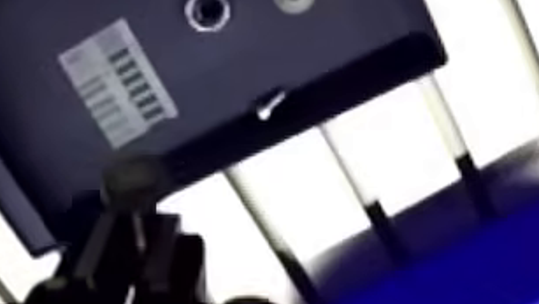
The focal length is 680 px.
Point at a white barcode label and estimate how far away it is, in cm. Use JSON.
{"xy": [106, 65], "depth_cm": 29.1}
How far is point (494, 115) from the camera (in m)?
0.303
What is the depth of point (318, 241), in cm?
33.2
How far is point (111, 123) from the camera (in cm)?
30.2
